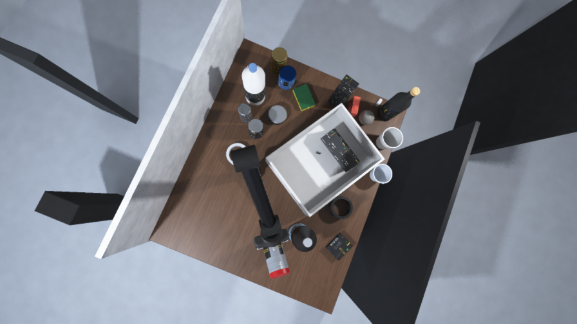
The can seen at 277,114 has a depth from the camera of 4 feet.
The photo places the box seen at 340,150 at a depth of 4 feet.
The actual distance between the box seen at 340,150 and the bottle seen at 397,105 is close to 1 foot.
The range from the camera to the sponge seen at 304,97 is 5 feet.
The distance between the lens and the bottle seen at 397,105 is 4 feet.
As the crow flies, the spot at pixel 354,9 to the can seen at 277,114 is 5 feet.
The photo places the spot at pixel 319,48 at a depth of 8 feet.
